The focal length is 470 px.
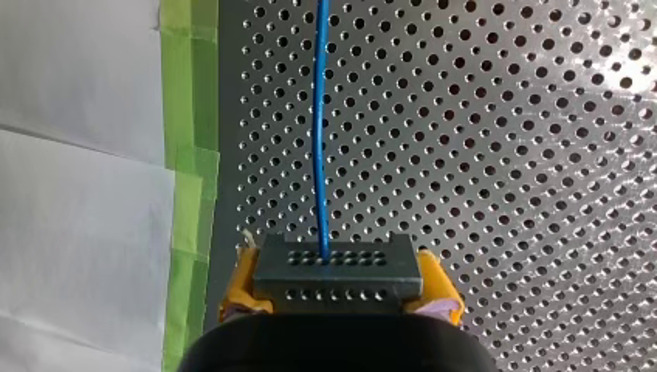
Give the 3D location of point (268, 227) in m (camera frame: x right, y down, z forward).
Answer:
(-0.058, 0.026, 0.436)

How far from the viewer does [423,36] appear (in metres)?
0.356

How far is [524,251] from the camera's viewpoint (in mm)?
397

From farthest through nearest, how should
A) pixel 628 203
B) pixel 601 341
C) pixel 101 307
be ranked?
pixel 101 307 → pixel 601 341 → pixel 628 203

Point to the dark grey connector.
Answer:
(338, 267)

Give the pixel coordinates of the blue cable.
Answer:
(321, 117)

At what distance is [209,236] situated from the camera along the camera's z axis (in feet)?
1.471

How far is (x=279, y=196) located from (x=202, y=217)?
0.267 ft

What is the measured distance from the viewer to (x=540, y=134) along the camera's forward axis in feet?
1.194

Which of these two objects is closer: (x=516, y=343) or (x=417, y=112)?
(x=417, y=112)

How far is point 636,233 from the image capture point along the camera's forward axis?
1.232ft

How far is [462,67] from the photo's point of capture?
14.11 inches

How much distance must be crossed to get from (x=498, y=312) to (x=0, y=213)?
51.6 cm

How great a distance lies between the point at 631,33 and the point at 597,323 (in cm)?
24.1

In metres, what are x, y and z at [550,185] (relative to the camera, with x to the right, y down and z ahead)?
(0.177, -0.011, 0.375)

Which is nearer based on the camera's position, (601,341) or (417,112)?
(417,112)

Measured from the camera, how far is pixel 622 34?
1.089 feet

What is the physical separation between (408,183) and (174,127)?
21.3cm

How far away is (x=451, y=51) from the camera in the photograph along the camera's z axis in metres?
0.356
